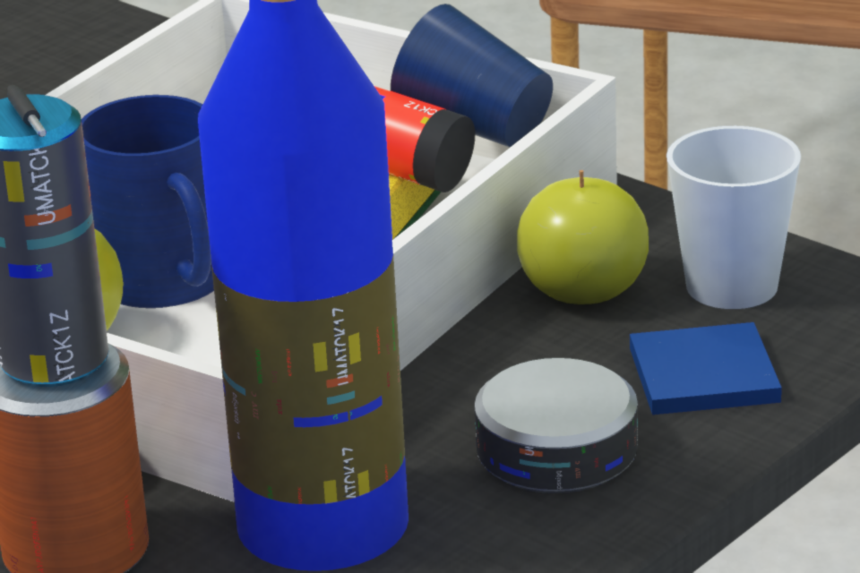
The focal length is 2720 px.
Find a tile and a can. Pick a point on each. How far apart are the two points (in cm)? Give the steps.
Tile: pixel (704, 368), depth ≈ 148.5 cm
Can: pixel (556, 425), depth ≈ 139.5 cm
Offset in the image plane ≈ 8.9 cm
Depth offset = 148.5 − 139.5 = 9.0 cm
Straight-line distance = √(offset in the image plane² + depth offset²) = √(8.9² + 9.0²) = 12.7 cm
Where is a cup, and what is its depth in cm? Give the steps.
Location: (733, 211)
Edges: (729, 126), (756, 304)
Size in pixels = √((756 − 729)² + (304 − 126)²) = 180 px
Real size ≈ 10.4 cm
Distance = focal length × real size / size in pixels = 2720 × 10.4 / 180 = 157.2 cm
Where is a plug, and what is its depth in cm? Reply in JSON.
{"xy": [25, 109], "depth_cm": 124.7}
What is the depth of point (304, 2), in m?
1.236
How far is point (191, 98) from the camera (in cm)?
179.1
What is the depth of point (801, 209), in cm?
322.7
